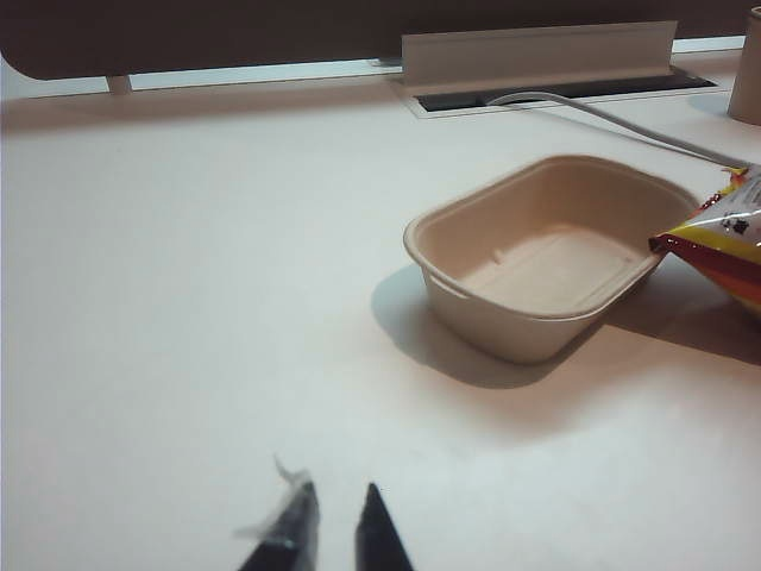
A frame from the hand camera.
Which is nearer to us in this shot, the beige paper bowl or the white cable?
beige paper bowl
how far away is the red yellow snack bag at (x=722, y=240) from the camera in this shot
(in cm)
26.1
